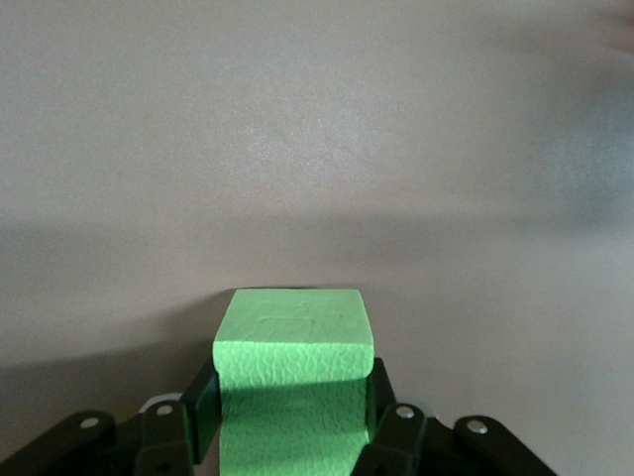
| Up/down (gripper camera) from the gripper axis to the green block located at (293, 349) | up |
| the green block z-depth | 137 millimeters |
